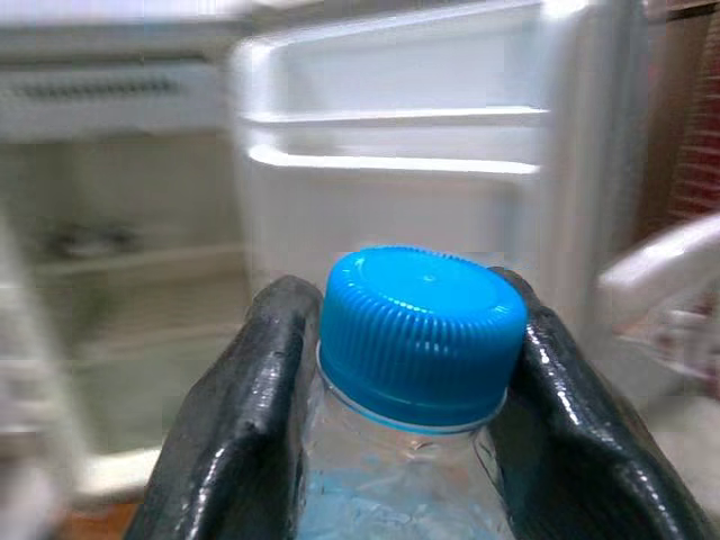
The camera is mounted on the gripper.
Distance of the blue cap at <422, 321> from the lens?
About 60 millimetres
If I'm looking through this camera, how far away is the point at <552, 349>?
About 69 millimetres
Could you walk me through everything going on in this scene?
Two dark, shiny gripper fingers are holding a clear plastic bottle with a blue cap close to the camera. Behind it, a refrigerator stands with its door open, showing blurry shelves on the left and the pale inner side of the door. Something patterned in red is visible at the right edge.
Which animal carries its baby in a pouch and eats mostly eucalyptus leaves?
The koala
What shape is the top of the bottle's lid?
The top of the lid is round.
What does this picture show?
It shows a gripper holding a capped plastic bottle in front of an open refrigerator.
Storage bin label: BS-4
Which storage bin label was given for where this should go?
The storage bin label is BS-4.
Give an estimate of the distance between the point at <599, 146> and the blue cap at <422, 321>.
About 350 millimetres
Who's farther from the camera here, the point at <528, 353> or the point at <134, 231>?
The point at <134, 231>
